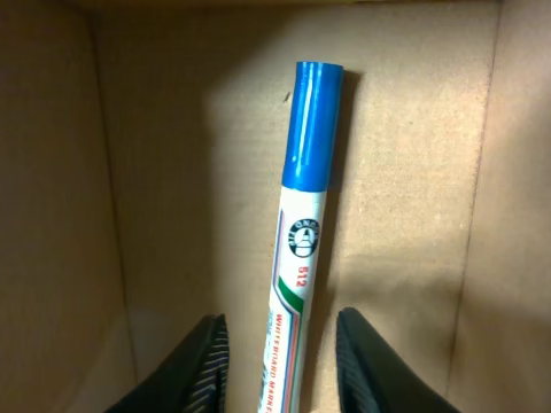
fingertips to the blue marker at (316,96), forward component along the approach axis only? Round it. Ignoring sideways offset, the blue marker is ahead of the fingertips along the gripper's axis by 0.04 metres.
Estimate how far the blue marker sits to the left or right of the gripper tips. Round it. The sideways correction needed to align the end effector with the blue marker is 0.01 metres right.
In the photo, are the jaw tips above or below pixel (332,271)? The jaw tips appear below pixel (332,271) in the photo.
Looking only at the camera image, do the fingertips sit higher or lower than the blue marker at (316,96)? The fingertips are lower in the camera image.
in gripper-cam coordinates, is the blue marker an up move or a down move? Seen from the hand camera, aiming at the blue marker calls for a shift up.
